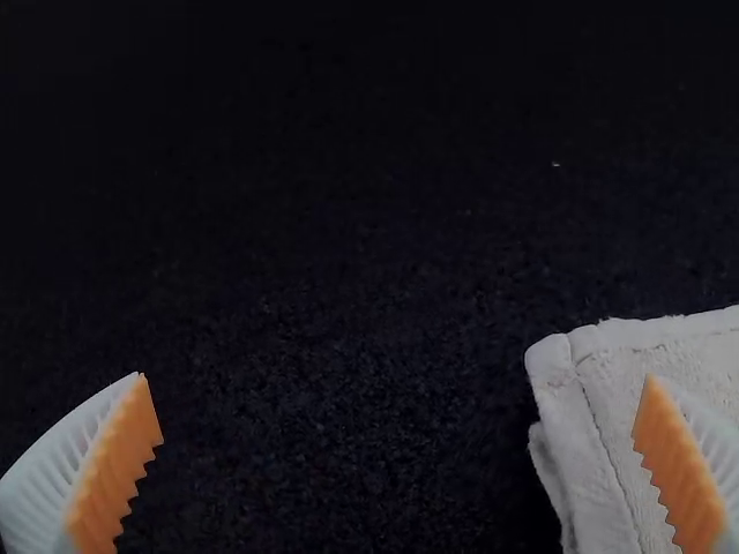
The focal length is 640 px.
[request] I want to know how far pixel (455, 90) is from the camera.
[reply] 0.247 m
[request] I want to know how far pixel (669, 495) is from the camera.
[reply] 0.098 m
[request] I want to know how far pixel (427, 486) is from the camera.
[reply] 0.167 m
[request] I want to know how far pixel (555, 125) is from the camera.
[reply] 0.235 m
